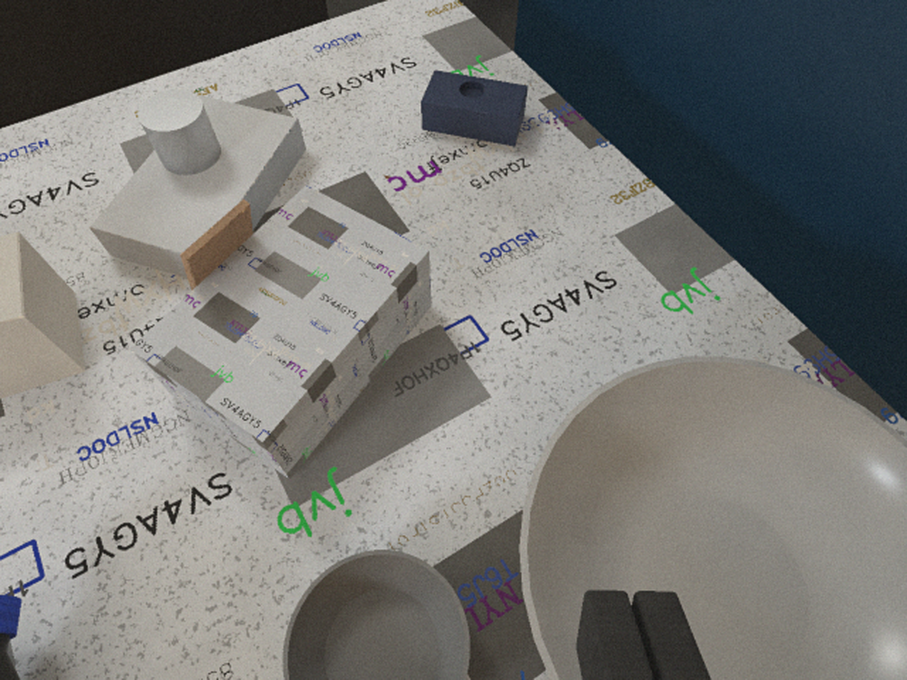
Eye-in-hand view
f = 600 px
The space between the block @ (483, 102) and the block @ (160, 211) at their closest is 81 millimetres.
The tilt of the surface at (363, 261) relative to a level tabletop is 0 deg.
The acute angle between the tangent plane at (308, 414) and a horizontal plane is 90 deg.
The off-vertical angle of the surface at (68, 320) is 0 deg.
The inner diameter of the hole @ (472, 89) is 17 millimetres.
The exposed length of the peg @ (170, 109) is 33 millimetres.
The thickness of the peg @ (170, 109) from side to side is 36 millimetres.
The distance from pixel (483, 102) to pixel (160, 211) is 213 millimetres.
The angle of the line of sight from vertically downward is 31 deg.
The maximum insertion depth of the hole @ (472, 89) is 6 millimetres.
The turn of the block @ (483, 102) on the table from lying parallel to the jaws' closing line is 13 deg.
